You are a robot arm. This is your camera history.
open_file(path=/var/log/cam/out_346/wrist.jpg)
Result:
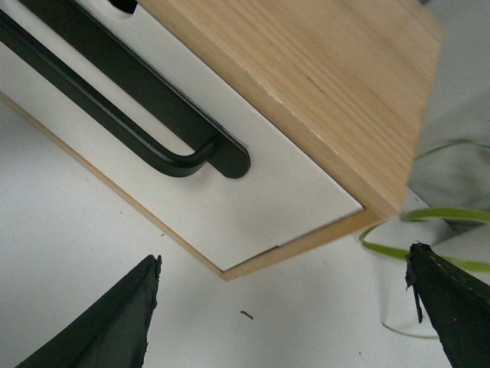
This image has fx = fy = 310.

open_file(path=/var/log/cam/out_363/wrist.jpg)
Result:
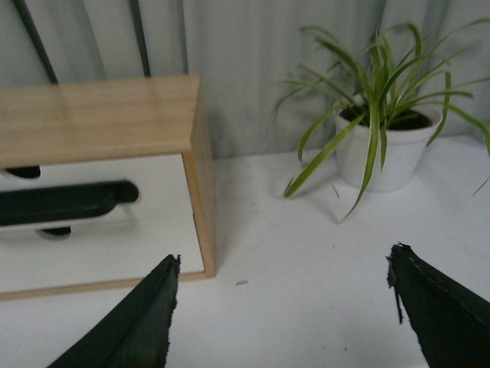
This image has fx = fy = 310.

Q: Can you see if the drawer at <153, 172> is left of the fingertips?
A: Yes.
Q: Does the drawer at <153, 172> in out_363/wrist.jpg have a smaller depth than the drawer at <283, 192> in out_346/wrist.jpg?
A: No.
